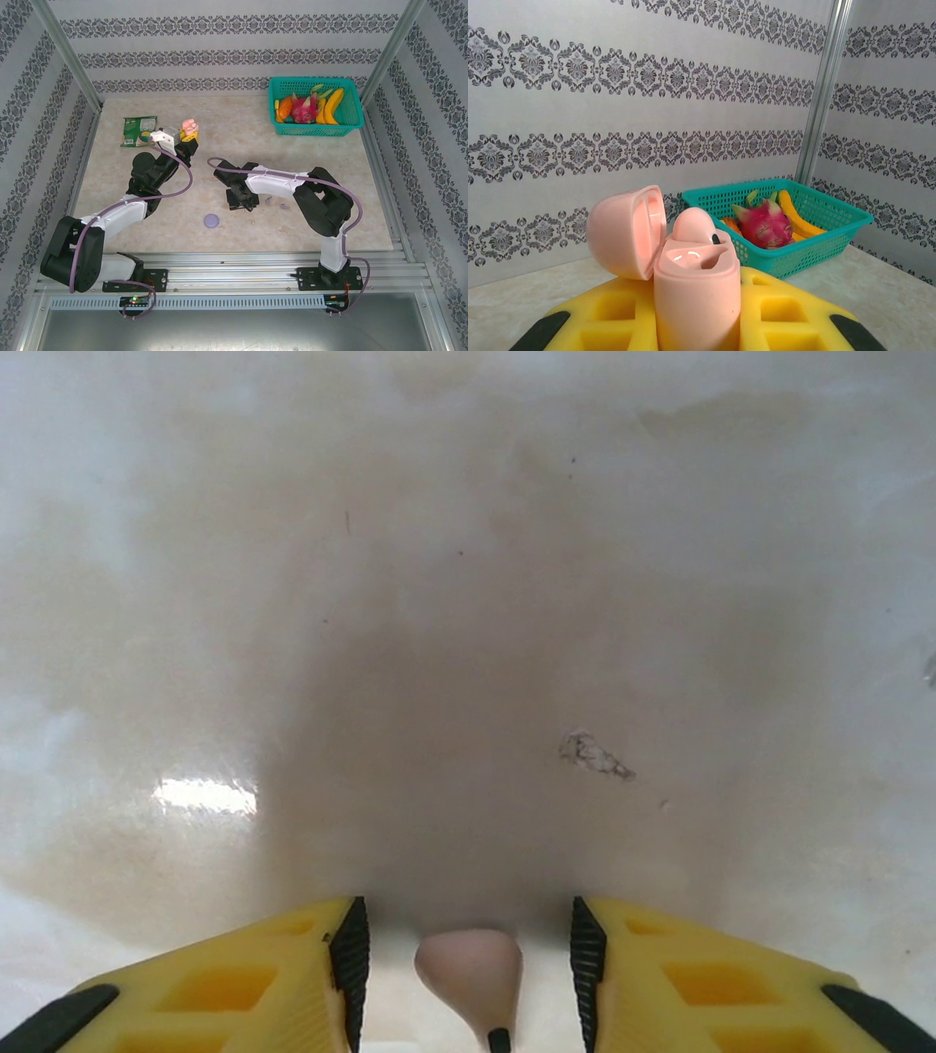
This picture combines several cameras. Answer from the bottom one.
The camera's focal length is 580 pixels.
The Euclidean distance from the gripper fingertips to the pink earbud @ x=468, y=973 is 0.8 cm.
